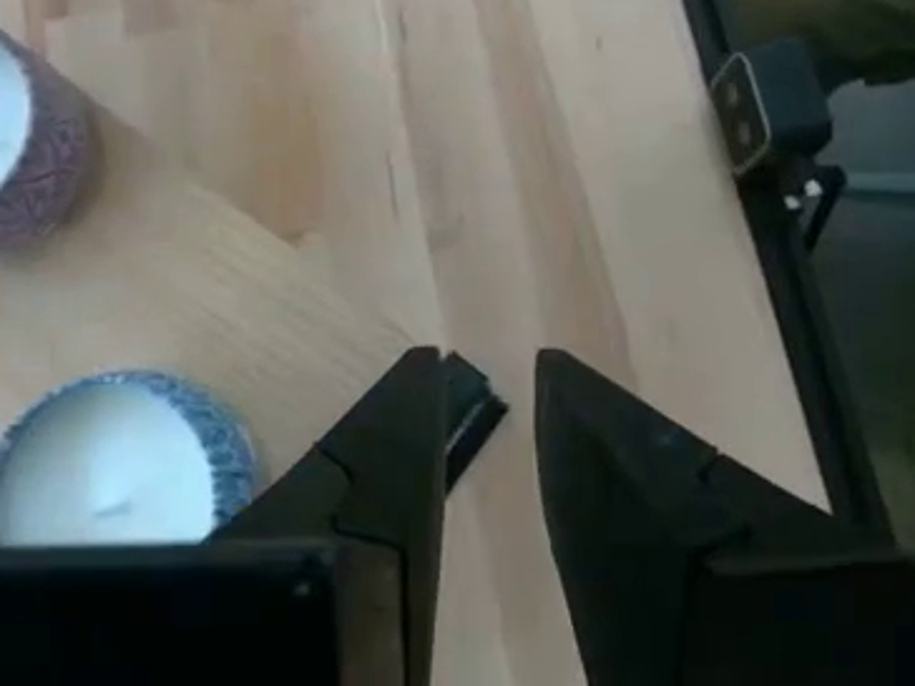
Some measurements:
Q1. Relative to my fingertips, how far to the side is the blue candle tin seen at 109,473? Report lengths in mm.
A1. 80 mm to the left

Q2. Figure out whether the black frame rail seen at 785,262 lies left or right of the hand.
A2. right

Q3. How far back from the lens is the blue candle tin seen at 109,473? Report lengths in mm.
A3. 181 mm

Q4. Forward gap along the gripper's axis between gripper tips and the black frame rail seen at 785,262? Report lengths in mm.
A4. 228 mm

